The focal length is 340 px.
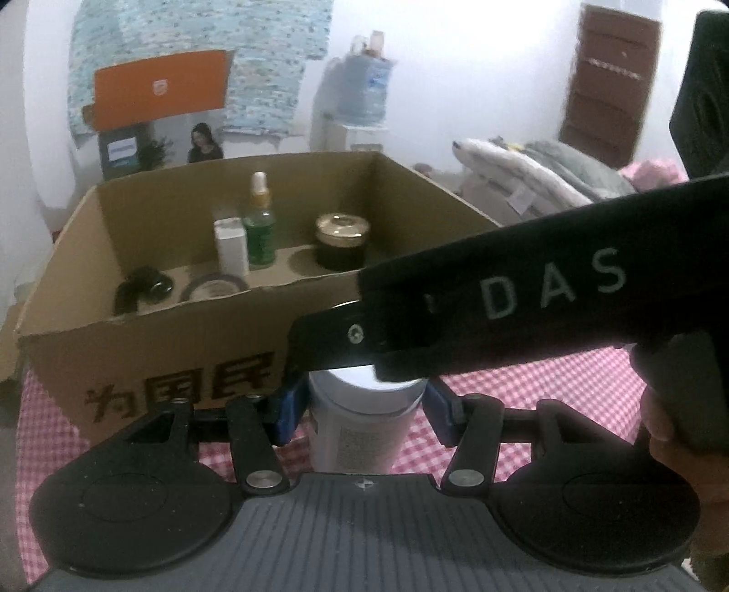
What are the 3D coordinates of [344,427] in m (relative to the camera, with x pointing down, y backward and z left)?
(0.044, -0.111, 0.007)

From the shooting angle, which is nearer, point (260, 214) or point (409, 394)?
point (409, 394)

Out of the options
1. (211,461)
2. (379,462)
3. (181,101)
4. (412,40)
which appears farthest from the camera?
(412,40)

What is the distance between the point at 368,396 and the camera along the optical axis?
103 millimetres

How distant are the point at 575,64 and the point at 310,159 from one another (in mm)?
3178

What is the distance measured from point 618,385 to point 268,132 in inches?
70.76

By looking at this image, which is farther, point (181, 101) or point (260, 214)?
point (181, 101)

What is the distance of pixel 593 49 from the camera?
5.907ft

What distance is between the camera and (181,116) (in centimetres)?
83.8

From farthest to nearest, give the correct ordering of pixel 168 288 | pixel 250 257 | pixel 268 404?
pixel 250 257, pixel 168 288, pixel 268 404

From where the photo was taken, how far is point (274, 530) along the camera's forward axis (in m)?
0.05

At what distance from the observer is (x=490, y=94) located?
6.382 feet

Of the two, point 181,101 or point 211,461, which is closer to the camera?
point 211,461

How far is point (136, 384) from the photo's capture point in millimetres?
137

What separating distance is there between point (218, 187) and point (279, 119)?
5.078 ft

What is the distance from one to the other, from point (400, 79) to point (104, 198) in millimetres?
1896

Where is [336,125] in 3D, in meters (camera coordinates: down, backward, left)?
(-0.896, -1.607, 0.150)

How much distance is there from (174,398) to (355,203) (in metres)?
0.29

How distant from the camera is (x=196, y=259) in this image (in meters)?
0.32

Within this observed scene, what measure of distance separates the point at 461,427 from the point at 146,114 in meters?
1.13

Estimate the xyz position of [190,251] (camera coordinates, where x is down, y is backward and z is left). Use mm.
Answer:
(-49, -316, 180)

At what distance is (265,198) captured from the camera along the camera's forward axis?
0.977 ft

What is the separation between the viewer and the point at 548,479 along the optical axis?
5.5cm
